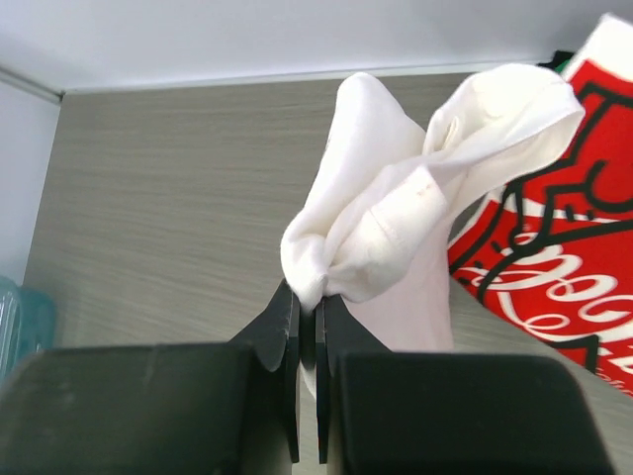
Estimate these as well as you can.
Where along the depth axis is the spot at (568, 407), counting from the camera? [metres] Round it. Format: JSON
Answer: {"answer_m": 0.03}
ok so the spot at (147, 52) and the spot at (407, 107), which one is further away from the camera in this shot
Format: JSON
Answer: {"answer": "spot at (147, 52)"}
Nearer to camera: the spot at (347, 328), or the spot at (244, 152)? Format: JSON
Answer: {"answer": "spot at (347, 328)"}
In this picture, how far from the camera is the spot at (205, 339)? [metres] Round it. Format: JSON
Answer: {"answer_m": 0.56}
